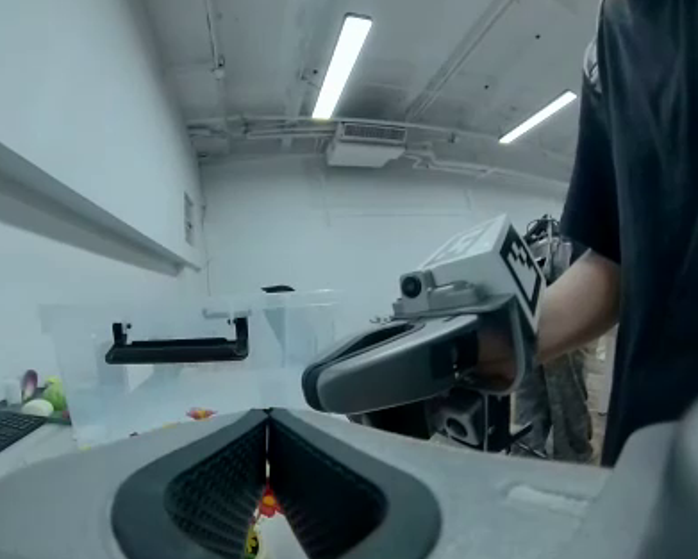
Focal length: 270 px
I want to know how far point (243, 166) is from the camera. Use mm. The camera is 3428 mm from point (243, 166).
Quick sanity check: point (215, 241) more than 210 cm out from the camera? Yes.
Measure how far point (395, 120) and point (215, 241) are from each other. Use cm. That's roughly 292.6 cm.
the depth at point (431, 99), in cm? I'd estimate 286.7 cm.
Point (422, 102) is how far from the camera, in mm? Roughly 2974 mm from the viewpoint.
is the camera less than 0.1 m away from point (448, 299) No.
